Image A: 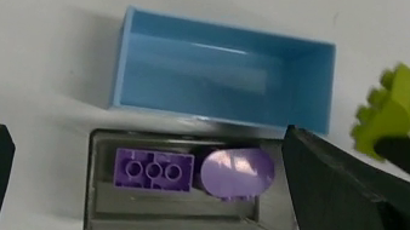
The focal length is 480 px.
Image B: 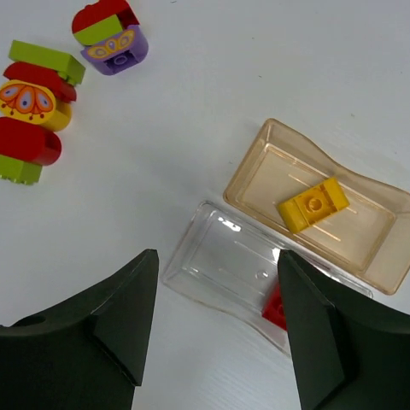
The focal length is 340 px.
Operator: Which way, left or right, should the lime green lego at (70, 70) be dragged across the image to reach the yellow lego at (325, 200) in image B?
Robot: Right.
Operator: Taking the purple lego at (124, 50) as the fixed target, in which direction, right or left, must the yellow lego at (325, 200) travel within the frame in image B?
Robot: Left.
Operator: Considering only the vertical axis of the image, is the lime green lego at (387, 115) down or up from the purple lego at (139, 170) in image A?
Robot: Up.
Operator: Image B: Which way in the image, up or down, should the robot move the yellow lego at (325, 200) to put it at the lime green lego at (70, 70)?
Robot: Up.
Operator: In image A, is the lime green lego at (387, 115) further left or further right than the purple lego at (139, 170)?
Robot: Right.
